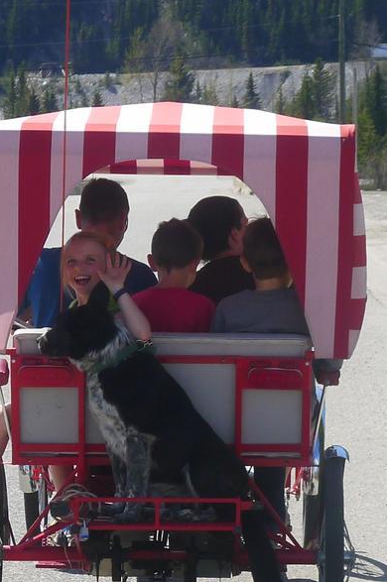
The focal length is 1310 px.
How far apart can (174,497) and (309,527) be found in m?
0.96

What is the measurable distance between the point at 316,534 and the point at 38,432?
115 cm

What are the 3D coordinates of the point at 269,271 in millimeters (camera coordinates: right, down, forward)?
(290, -76, 4991)

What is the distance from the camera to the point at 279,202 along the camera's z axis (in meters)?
4.64

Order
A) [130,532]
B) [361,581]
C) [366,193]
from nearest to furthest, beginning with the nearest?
1. [130,532]
2. [361,581]
3. [366,193]

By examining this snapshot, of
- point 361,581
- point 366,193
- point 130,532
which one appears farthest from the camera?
point 366,193

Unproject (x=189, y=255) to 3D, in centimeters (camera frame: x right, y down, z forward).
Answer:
(-2, -13, 488)

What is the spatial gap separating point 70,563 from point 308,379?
107 cm

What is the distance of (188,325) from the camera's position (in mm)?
4903

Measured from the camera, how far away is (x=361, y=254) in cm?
479

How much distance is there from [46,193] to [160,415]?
0.89 metres

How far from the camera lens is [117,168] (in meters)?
6.09

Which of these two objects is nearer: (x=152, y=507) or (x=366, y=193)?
(x=152, y=507)

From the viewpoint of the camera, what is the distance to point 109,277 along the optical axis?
465 centimetres

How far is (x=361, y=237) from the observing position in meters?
4.72

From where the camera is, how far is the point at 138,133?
15.2 ft

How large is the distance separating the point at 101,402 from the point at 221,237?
139 centimetres

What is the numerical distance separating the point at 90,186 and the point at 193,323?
842 millimetres

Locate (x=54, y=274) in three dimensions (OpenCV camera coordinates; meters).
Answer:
(-0.55, -0.07, 5.19)

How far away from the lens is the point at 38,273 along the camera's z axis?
5.22m

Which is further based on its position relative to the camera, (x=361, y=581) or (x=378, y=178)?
(x=378, y=178)

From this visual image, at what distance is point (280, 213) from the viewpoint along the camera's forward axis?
4655 mm

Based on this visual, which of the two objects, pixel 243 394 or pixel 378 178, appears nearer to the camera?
pixel 243 394
